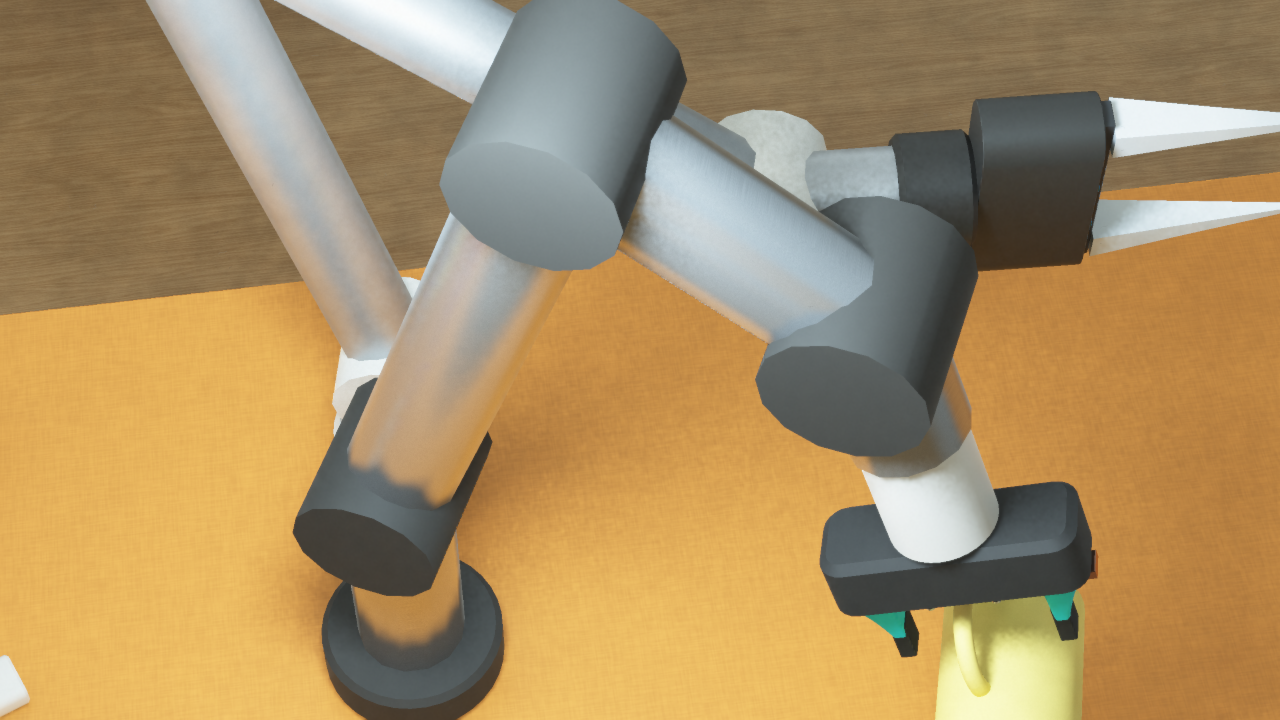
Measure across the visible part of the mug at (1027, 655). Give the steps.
Physical size ≈ 7.5 cm
Opposite edges: (940, 655), (1083, 655)
Apparent size = 1083 − 940 = 143 px
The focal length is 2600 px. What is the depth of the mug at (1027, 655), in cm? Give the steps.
Depth = focal length × physical size ÷ apparent size = 2600 × 7.5 ÷ 143 = 136.4 cm
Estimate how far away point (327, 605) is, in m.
1.572
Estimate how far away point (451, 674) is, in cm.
154.2
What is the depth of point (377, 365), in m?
1.541
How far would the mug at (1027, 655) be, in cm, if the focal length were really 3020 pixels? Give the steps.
Depth = focal length × physical size ÷ apparent size = 3020 × 7.5 ÷ 143 = 158.4 cm
